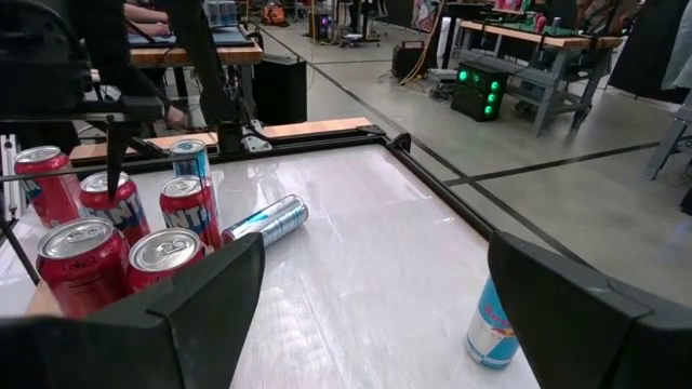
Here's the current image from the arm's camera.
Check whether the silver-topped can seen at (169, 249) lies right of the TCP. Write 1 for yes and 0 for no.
0
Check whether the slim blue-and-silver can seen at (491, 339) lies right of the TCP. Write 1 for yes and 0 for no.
1
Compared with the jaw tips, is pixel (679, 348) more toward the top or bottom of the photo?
Bottom.
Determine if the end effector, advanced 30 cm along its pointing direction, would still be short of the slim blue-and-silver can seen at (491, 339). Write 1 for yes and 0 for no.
0
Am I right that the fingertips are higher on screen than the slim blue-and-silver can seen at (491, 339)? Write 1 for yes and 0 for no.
1.
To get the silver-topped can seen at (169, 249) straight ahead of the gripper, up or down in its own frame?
Down.
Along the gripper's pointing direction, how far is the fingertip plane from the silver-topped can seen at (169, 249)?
Roughly 0.159 m.
